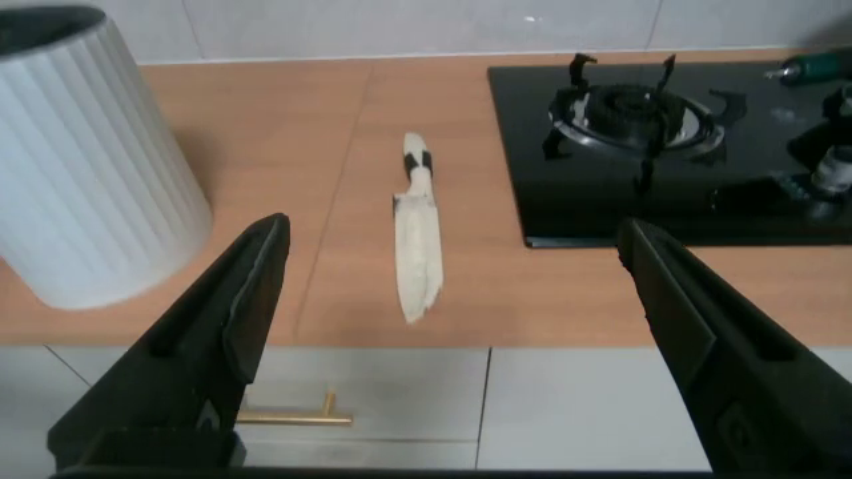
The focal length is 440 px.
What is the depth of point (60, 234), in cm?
32.6
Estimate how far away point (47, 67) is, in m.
0.269
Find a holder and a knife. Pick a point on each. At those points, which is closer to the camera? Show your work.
Holder: pixel (91, 159), depth ≈ 30.7 cm
Knife: pixel (418, 238), depth ≈ 40.5 cm
Depths: 30.7 < 40.5
Closer: holder
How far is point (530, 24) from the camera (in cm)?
76.4
